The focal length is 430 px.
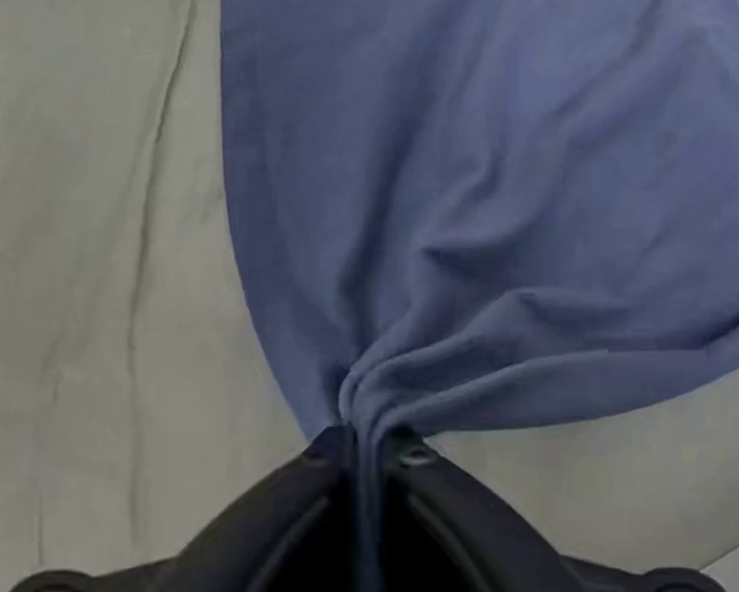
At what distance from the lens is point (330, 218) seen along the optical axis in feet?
0.65

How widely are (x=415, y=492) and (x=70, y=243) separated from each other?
217mm

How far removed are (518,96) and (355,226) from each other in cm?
12.2

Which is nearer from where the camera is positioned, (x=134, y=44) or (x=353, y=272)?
(x=353, y=272)

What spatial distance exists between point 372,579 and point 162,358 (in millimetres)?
139

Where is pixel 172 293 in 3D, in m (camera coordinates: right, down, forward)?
(-0.094, 0.000, 0.194)

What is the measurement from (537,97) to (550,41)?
0.05m

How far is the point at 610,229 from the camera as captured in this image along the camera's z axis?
0.20m

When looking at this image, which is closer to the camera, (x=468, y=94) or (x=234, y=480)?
(x=234, y=480)

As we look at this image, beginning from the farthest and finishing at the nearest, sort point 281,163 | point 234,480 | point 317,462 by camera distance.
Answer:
point 281,163 → point 234,480 → point 317,462

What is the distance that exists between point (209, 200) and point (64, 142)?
0.391 feet

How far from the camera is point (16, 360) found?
0.18 metres

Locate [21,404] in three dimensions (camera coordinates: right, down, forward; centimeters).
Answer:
(-18.1, 6.2, 17.7)

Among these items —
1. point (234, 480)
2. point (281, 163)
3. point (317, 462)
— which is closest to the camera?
point (317, 462)

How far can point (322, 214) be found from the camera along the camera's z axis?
198mm

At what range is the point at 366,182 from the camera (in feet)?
0.65

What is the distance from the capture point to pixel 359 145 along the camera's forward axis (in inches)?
8.09

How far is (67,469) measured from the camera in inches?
6.76

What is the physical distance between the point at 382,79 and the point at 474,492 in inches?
8.21

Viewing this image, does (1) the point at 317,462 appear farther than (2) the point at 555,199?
No

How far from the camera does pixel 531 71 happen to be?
221mm

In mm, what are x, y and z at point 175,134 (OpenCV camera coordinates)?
(-108, -88, 214)

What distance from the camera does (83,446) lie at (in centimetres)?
17.5
